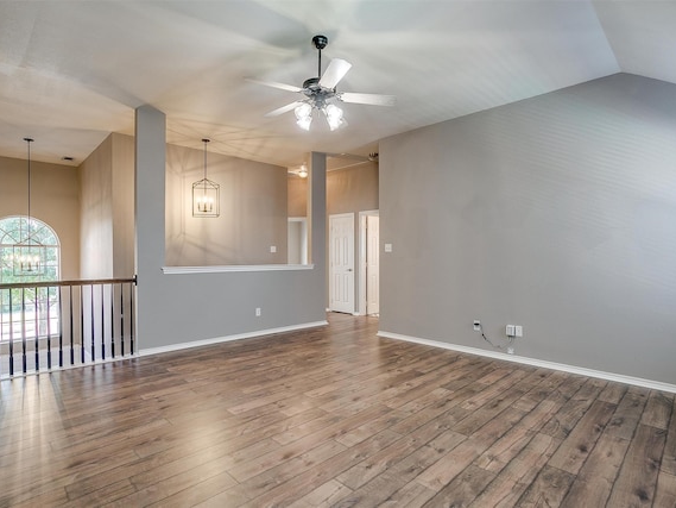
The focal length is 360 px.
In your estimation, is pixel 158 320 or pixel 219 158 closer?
pixel 158 320

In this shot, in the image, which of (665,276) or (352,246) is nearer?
(665,276)

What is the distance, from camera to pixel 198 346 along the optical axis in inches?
188

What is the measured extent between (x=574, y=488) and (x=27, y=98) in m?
5.95

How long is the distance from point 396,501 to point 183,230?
17.8 ft

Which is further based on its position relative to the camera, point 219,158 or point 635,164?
point 219,158

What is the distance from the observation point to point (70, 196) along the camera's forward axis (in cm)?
728

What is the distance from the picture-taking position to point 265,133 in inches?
207

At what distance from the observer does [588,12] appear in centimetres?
253

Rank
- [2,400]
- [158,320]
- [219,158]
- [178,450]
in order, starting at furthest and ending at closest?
[219,158]
[158,320]
[2,400]
[178,450]

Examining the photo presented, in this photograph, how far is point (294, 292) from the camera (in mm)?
5898

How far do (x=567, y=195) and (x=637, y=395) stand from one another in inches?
78.1

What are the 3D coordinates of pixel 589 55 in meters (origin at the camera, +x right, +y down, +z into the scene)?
(2.19, -1.73, 3.12)

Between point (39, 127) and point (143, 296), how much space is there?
2974 mm

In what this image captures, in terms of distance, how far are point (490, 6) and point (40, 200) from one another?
815 centimetres

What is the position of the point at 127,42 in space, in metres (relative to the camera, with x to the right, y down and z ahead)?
(-1.73, -1.73, 2.96)

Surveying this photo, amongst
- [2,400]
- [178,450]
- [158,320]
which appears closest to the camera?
[178,450]

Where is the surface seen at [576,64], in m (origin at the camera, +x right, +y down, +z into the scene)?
(2.19, -1.73, 3.29)

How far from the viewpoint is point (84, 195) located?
22.5 ft

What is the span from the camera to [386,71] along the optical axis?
11.2 ft

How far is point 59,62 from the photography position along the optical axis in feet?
10.7

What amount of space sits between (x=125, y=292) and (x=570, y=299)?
5.89 meters

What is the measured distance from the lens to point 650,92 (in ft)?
10.9
